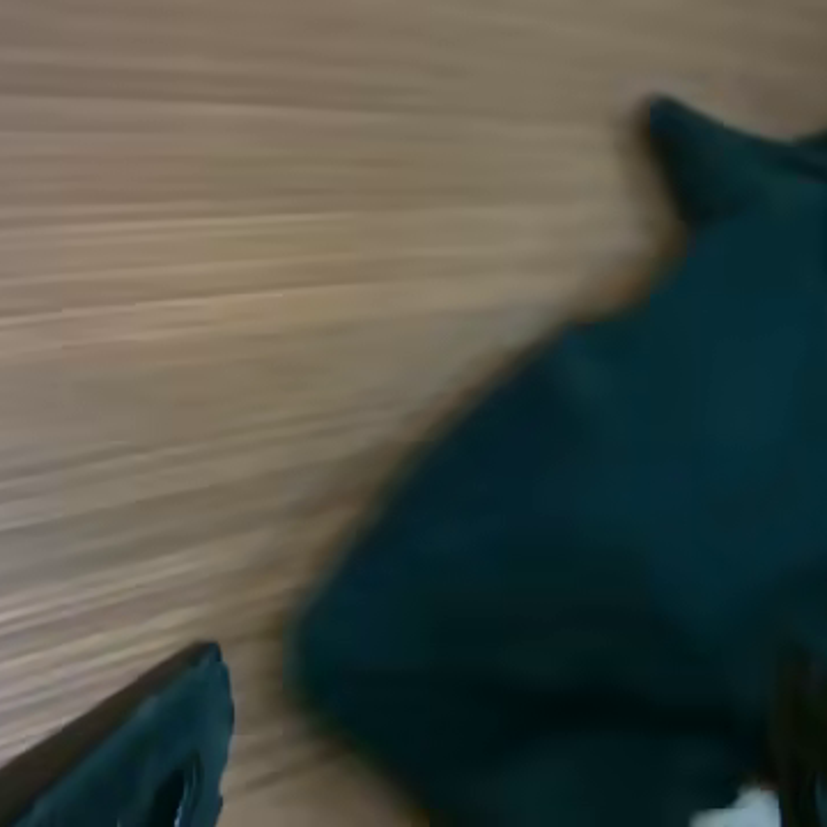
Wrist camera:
Is the gripper going to be short of the dark garment @ <740, 483> even after moving 20 centimeters in the direction it points? Yes or no? no
How far left or right of the fingertips is the dark garment @ <740, 483> (cm)? right: 7.6 centimeters
